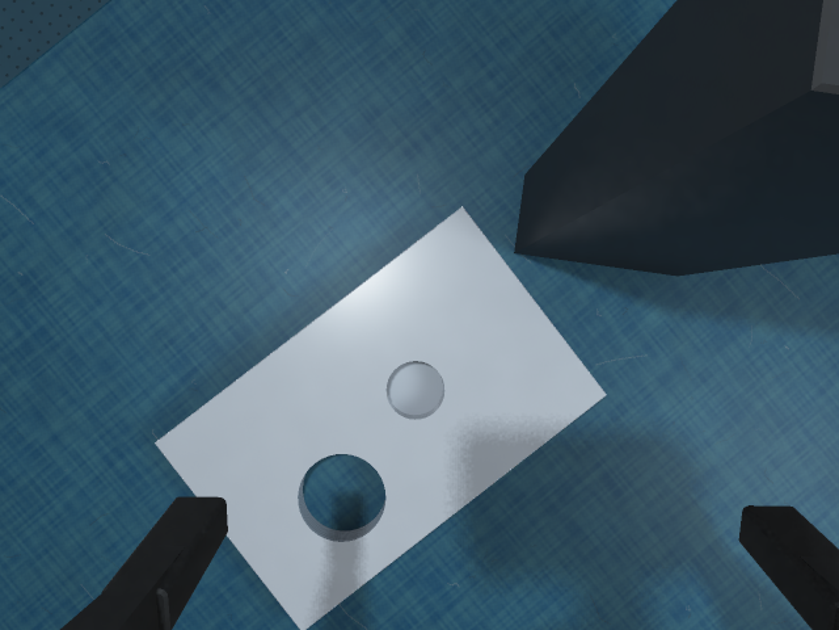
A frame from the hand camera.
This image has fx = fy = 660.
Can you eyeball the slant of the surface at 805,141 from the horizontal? About 90 degrees.
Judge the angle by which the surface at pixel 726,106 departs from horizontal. About 90 degrees.
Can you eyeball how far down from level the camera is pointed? About 89 degrees.
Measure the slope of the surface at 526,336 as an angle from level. About 0 degrees.
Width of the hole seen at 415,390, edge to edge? About 3 cm.
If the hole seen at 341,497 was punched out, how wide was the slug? About 4 cm.
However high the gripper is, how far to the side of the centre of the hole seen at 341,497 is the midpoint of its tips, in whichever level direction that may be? About 6 cm.
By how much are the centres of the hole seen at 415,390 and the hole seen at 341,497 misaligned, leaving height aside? About 6 cm.
